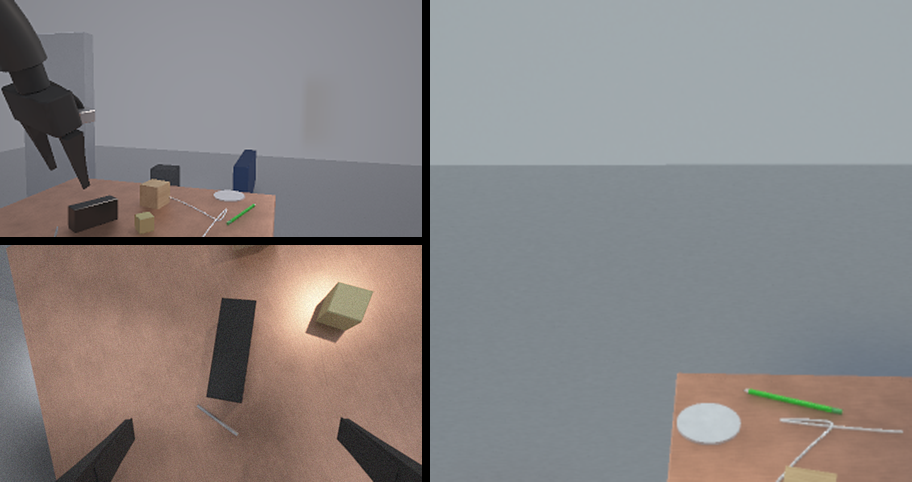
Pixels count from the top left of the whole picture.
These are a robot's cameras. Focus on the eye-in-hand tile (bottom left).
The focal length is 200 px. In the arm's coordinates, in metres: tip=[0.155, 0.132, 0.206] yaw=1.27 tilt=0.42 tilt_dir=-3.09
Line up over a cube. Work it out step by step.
Cube: at (344, 306)
Where the gripper would land: (241, 406)
Gap right in the image ≈ 0.098 m
Gap up in the image ≈ 0.095 m
Image right, in the arm's axes = (cos(yaw), sin(yaw)) = (cos(1.27), sin(1.27)) = (0.296, 0.955)
Image up, in the arm's axes = (-sin(yaw), cos(yaw)) = (-0.955, 0.296)
Move = gap right · image right + gap up · image up = 0.098 · (0.296, 0.955) + 0.095 · (-0.955, 0.296) = (-0.062, 0.122) m
New position = tip + move = (0.155, 0.132) + (-0.062, 0.122) = (0.093, 0.254) m
Distance to move = √((-0.062)² + 0.122²) = 0.137 m
Lined up before the move (within 0.02 m)? 0.137 ≥ 0.02, so no
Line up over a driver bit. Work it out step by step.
Driver bit: at (216, 420)
Where the gripper would land: (241, 406)
Gap right in the image ≈ -0.026 m
Gap up in the image ≈ -0.015 m
Image right, in the arm's axes = (cos(yaw), sin(yaw)) = (cos(1.27), sin(1.27)) = (0.296, 0.955)
Image up, in the arm's axes = (-sin(yaw), cos(yaw)) = (-0.955, 0.296)
Move = gap right · image right + gap up · image up = -0.026 · (0.296, 0.955) + (-0.015) · (-0.955, 0.296) = (0.007, -0.029) m
New position = tip + move = (0.155, 0.132) + (0.007, -0.029) = (0.162, 0.103) m
Distance to move = √(0.007² + (-0.029)²) = 0.030 m
Lined up before the move (within 0.02 m)? 0.030 ≥ 0.02, so no
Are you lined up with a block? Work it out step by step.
Block: at (232, 349)
Where the gripper would land: (241, 406)
Gap right in the image ≈ -0.005 m
Gap up in the image ≈ 0.055 m
Image right, in the arm's axes = (cos(yaw), sin(yaw)) = (cos(1.27), sin(1.27)) = (0.296, 0.955)
Image up, in the arm's axes = (-sin(yaw), cos(yaw)) = (-0.955, 0.296)
Move = gap right · image right + gap up · image up = -0.005 · (0.296, 0.955) + 0.055 · (-0.955, 0.296) = (-0.054, 0.012) m
New position = tip + move = (0.155, 0.132) + (-0.054, 0.012) = (0.101, 0.144) m
Distance to move = √((-0.054)² + 0.012²) = 0.055 m
Lined up (within 0.02 m)? 0.055 ≥ 0.02, so no
